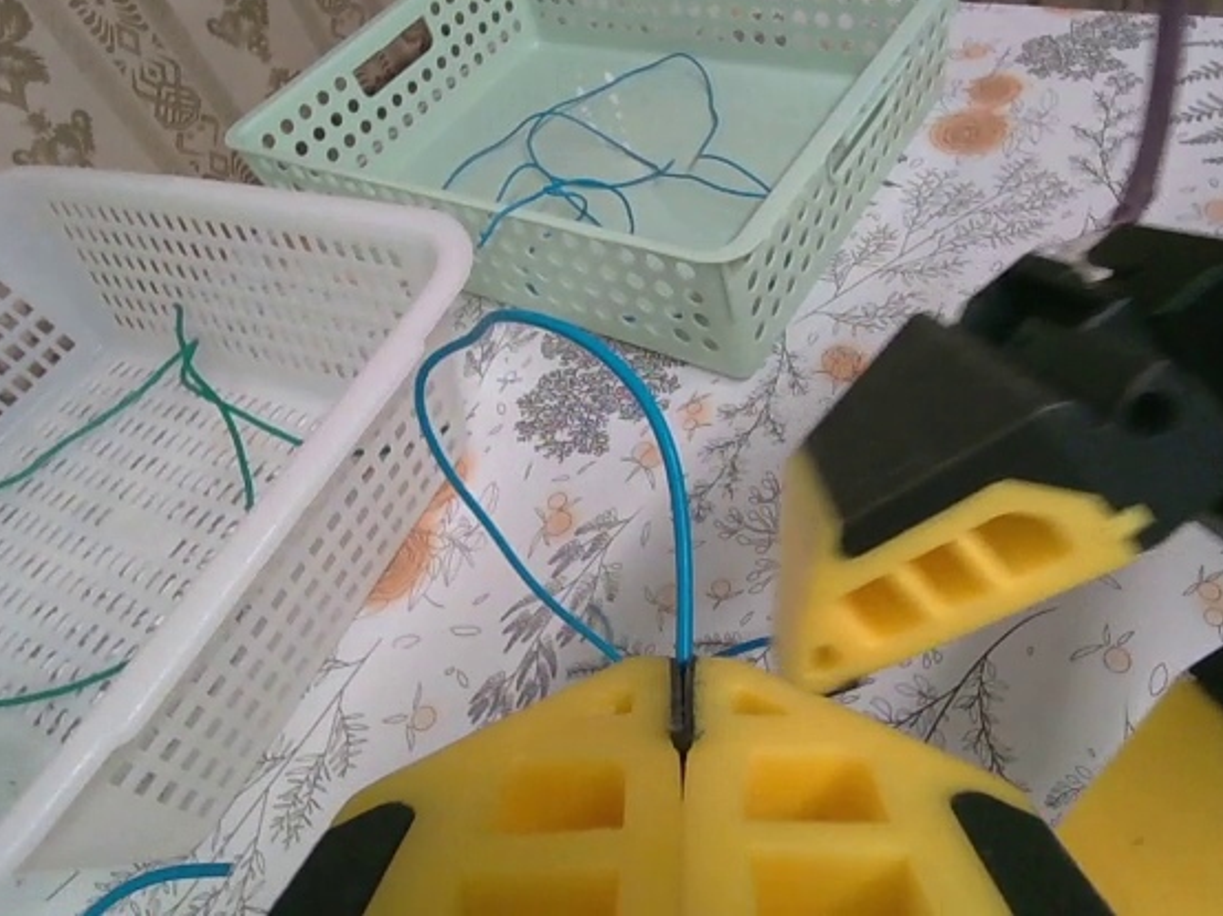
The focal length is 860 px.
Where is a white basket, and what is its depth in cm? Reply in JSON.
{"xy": [131, 552], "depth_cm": 39.2}
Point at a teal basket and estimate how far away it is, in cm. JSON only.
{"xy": [817, 32], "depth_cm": 50.7}
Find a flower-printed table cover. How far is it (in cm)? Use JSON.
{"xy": [1018, 160], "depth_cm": 43.7}
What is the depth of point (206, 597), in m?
0.24
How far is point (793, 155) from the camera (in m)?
0.48
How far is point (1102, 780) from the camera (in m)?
0.17
